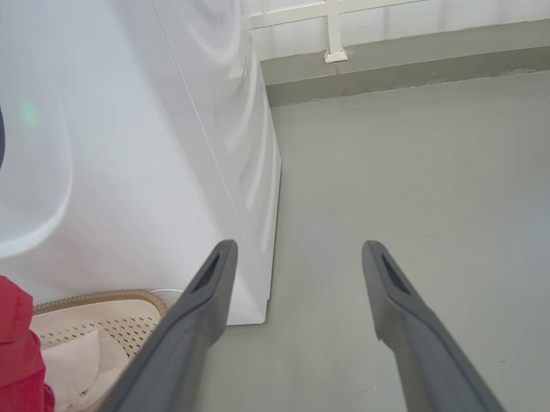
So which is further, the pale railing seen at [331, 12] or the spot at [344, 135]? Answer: pale railing seen at [331, 12]
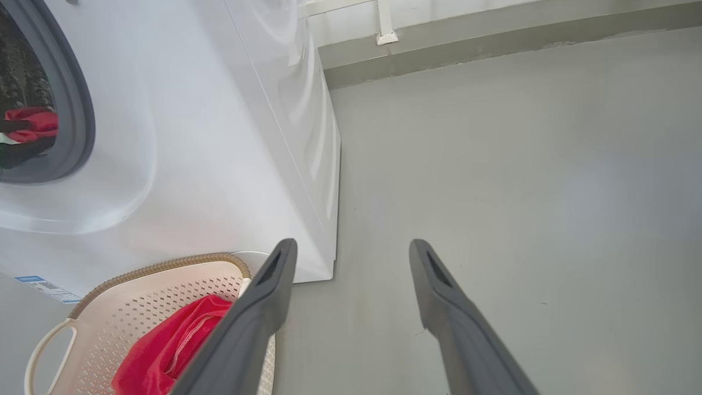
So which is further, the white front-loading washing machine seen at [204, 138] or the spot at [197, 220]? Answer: spot at [197, 220]
